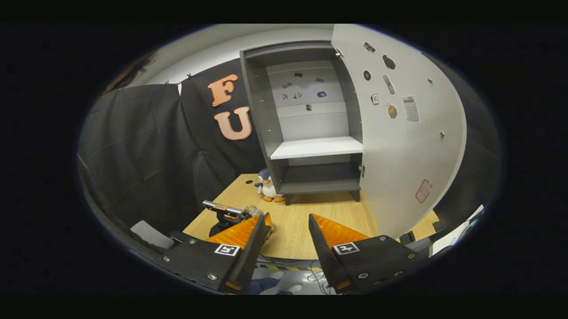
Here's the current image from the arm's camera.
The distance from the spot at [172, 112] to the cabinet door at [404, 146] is 146.6 centimeters.
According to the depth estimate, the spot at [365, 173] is 49.1 centimeters from the camera.
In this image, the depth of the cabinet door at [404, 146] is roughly 21.2 centimeters.
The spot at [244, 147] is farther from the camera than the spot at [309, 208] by 51.4 centimeters.
